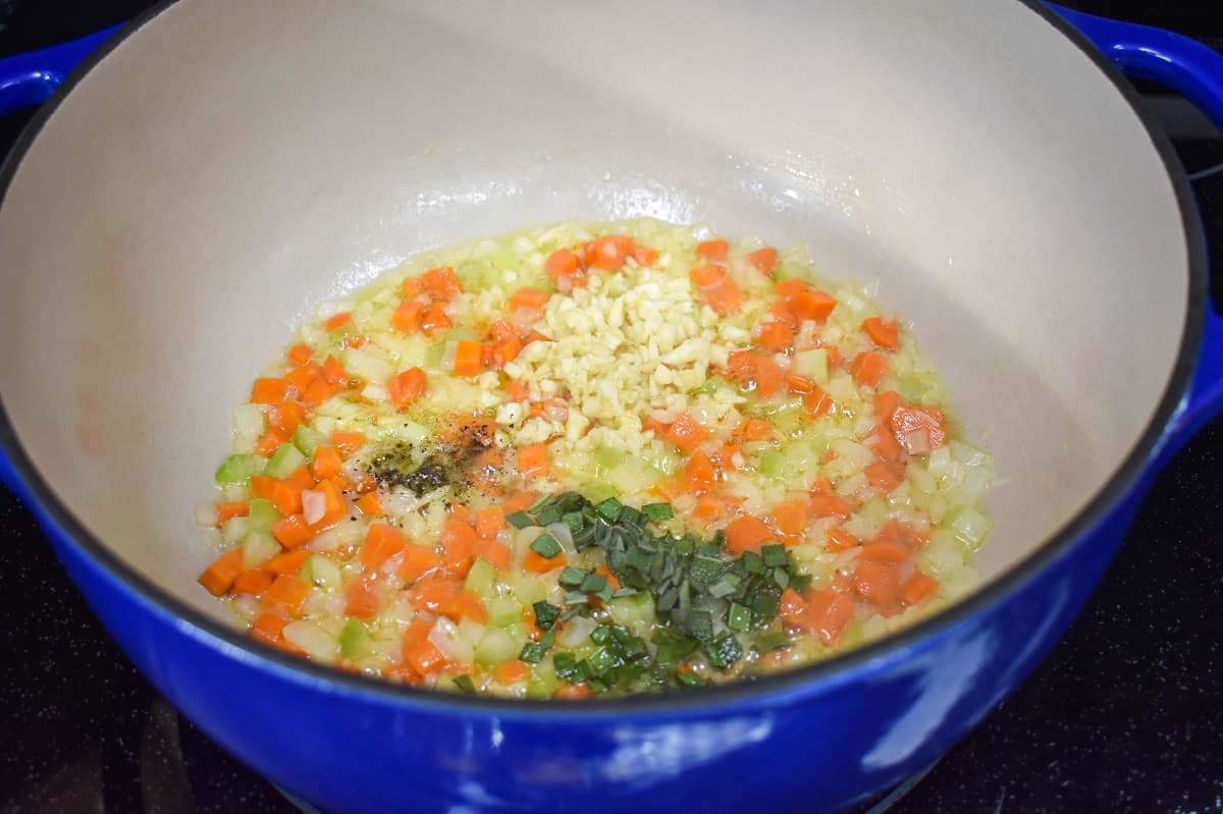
How far is the food in pot from where the picture was taken? Answer in centimetres. A rough figure will do.
Answer: 46cm.
What's the overall length of the food in pot? Answer in centimetres. A rough figure will do.
Answer: 20cm.
